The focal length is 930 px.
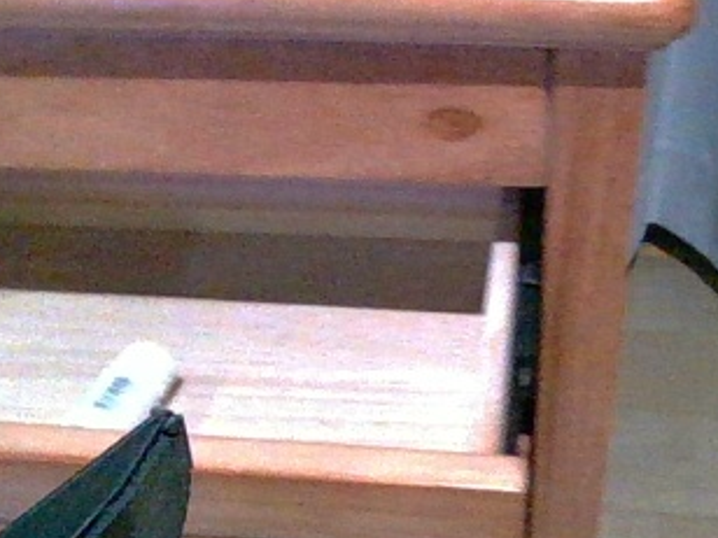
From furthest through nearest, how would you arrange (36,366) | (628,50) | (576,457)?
1. (36,366)
2. (576,457)
3. (628,50)

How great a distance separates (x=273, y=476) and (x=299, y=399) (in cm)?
13.9

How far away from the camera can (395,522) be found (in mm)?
328

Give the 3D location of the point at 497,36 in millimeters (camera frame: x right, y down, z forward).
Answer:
(49, -83, 323)

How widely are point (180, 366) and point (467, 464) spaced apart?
0.685ft

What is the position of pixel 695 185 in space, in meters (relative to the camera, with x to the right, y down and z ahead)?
(0.376, -0.094, 0.999)

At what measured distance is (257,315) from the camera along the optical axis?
519mm

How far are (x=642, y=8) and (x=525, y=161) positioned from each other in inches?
3.24

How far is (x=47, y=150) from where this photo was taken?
0.398 m

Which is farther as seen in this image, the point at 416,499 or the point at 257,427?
the point at 257,427

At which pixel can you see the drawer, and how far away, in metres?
[276, 504], 0.329 metres

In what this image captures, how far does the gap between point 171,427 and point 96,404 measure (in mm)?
372

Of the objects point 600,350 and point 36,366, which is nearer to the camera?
point 600,350

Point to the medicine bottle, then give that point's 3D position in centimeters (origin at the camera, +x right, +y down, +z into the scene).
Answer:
(127, 380), at (-10.9, 5.3, 46.1)

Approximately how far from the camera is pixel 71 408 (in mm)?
468

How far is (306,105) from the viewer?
0.364 metres

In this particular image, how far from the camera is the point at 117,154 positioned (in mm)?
393

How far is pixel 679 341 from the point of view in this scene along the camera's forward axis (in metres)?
0.949

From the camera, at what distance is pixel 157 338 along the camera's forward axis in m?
0.509
